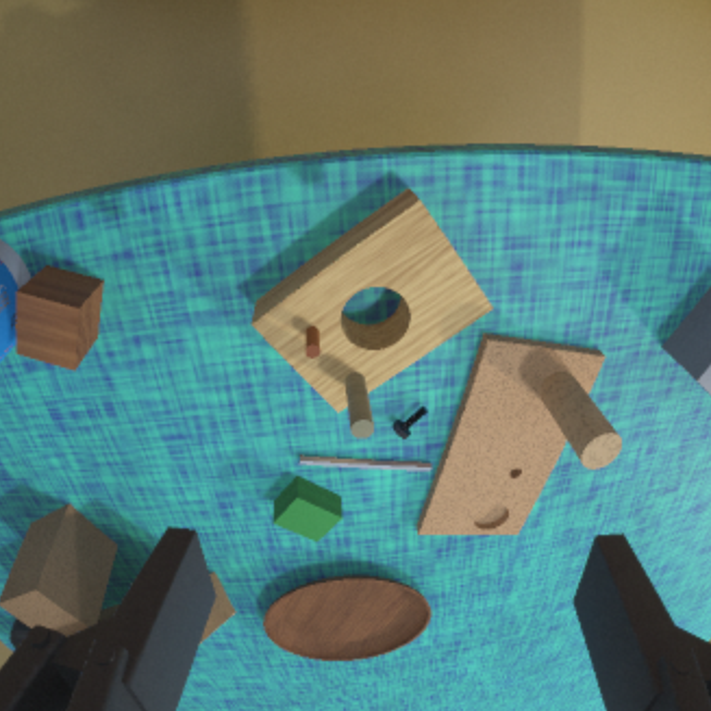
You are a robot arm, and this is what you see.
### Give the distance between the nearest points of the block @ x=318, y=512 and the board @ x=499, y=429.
6 cm

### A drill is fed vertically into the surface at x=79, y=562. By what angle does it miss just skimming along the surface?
0 deg

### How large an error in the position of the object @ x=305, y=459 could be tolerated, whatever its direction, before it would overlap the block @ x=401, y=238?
5 cm

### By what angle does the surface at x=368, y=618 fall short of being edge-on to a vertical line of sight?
90 deg

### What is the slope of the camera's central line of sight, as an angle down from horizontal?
60 deg

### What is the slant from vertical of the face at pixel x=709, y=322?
0 deg

